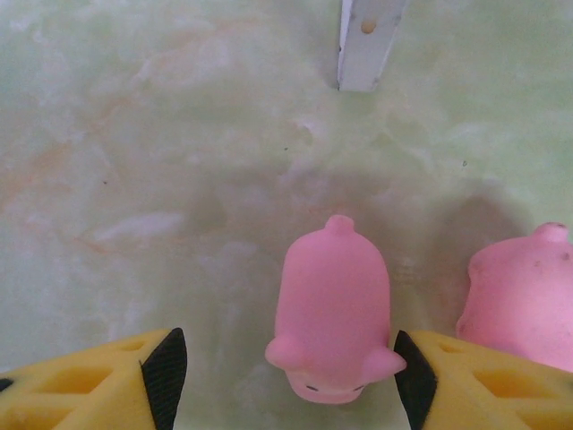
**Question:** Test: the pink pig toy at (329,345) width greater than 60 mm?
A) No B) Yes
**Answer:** A

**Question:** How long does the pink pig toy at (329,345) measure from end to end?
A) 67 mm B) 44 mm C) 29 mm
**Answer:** B

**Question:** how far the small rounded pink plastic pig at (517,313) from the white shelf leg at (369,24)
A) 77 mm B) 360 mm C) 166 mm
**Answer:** A

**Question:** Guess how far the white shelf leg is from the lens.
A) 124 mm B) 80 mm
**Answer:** B

